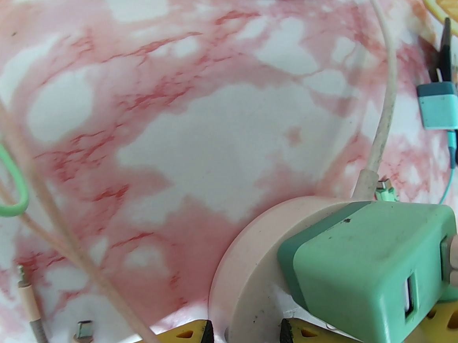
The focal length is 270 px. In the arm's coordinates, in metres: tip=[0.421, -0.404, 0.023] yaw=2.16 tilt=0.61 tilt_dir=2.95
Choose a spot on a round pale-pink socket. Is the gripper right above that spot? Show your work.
Round pale-pink socket: at (252, 272)
Spot straight below the gripper: (230, 321)
Error right in the image ≈ 0.004 m
Error up in the image ≈ 0.022 m
Image right, in the arm's axes = (cos(yaw), sin(yaw)) = (cos(2.16), sin(2.16)) = (-0.556, 0.831)
Image up, in the arm's axes = (-sin(yaw), cos(yaw)) = (-0.831, -0.556)
Move = error right · image right + error up · image up = 0.004 · (-0.556, 0.831) + 0.022 · (-0.831, -0.556) = (-0.021, -0.009) m
Target = tip + move = (0.421, -0.404) + (-0.021, -0.009) = (0.400, -0.413) m
Distance to move = √((-0.021)² + (-0.009)²) = 0.023 m
Lined up (within 0.02 m)? 0.023 ≥ 0.02, so no
